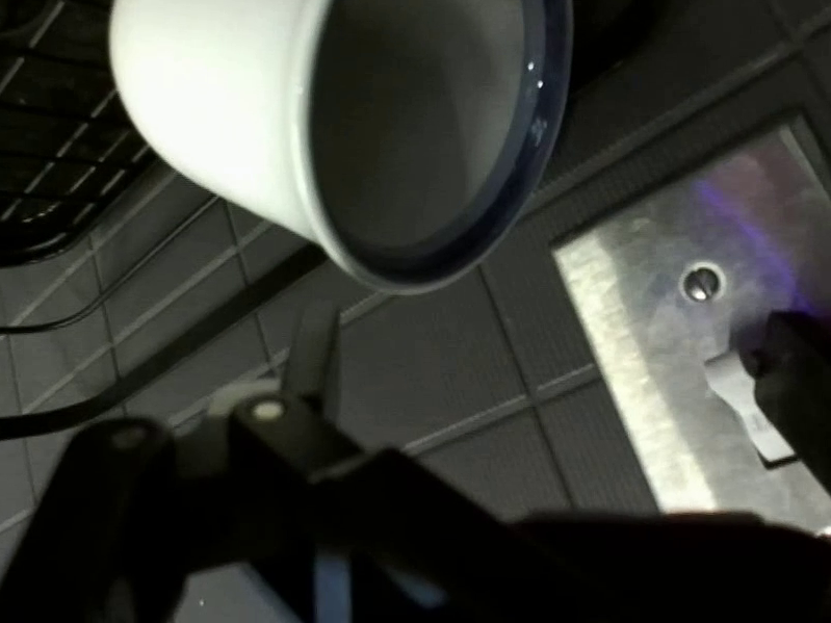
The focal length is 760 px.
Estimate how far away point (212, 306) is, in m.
0.31
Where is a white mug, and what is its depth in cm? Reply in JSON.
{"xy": [386, 85], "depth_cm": 19.2}
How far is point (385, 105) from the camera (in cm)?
19.1
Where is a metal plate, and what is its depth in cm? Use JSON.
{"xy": [751, 221], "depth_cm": 17.1}
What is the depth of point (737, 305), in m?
0.17
